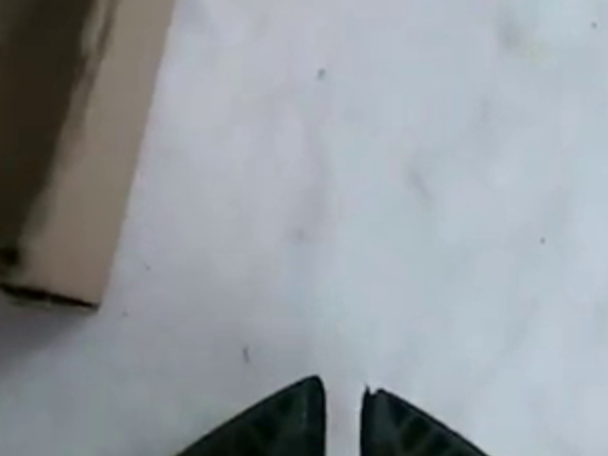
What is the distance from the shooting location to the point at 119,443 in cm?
13.6

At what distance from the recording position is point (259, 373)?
138 mm

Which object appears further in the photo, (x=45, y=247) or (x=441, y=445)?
(x=441, y=445)

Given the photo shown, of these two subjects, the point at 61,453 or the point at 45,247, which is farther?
the point at 61,453

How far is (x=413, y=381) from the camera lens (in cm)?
13.8

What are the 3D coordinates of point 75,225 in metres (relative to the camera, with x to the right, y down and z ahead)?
(-0.025, 0.000, 0.102)

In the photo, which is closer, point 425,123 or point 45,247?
point 45,247

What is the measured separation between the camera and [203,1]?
0.146m

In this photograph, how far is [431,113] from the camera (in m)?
0.145

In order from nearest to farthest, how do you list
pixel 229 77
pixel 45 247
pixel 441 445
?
pixel 45 247
pixel 441 445
pixel 229 77

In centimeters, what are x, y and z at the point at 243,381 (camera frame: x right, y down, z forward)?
(-0.9, 2.3, 13.8)

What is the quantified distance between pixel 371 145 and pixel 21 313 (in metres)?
0.059

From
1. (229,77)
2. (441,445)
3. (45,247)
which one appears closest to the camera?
(45,247)

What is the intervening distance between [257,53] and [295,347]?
0.152ft

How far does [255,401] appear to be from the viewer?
0.138 meters

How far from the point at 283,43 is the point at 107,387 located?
6.0cm

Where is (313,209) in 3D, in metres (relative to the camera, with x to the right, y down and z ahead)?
(0.001, -0.003, 0.142)

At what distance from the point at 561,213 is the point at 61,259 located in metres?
0.080

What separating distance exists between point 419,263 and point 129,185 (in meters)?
0.045

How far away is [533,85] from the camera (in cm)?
14.7

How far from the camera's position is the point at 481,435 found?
0.449 feet

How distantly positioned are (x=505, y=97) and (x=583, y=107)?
0.51 inches

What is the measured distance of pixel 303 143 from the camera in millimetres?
144
